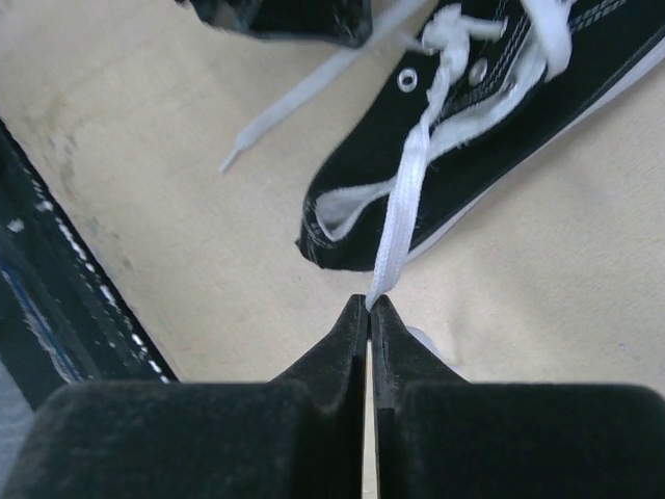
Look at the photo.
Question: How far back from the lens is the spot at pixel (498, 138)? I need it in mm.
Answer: 177 mm or so.

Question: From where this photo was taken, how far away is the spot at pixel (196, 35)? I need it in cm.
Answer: Somewhere near 26.4 cm.

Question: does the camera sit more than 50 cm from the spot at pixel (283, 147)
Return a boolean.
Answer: False

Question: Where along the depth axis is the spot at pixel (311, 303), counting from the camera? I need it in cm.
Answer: 25.5 cm.

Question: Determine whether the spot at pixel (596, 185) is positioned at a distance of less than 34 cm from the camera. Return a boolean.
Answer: True

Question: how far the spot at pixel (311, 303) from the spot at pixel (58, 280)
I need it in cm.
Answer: I get 18.4 cm.

